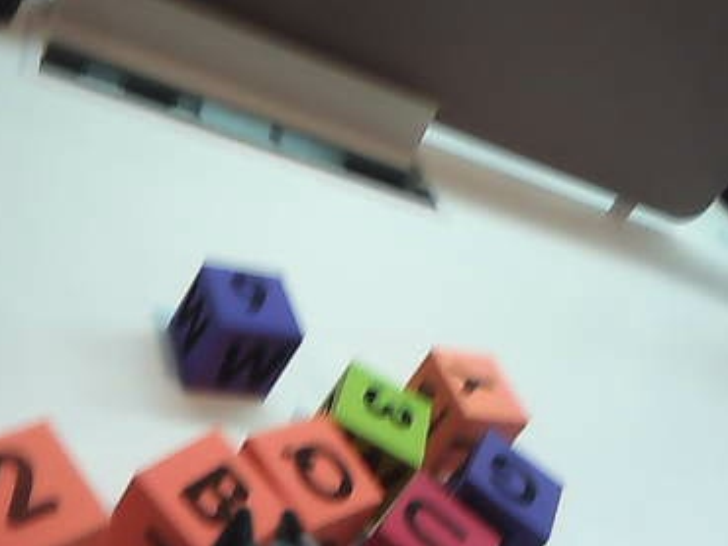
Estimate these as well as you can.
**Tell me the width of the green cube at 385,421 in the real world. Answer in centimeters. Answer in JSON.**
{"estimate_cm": 6.4}

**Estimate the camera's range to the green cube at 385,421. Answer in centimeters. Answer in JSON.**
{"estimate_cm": 46.1}

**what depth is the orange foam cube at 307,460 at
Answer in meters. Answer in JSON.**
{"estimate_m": 0.410}

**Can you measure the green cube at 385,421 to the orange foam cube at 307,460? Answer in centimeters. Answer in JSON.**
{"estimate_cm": 6.4}

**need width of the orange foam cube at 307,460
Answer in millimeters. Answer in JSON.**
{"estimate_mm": 59}

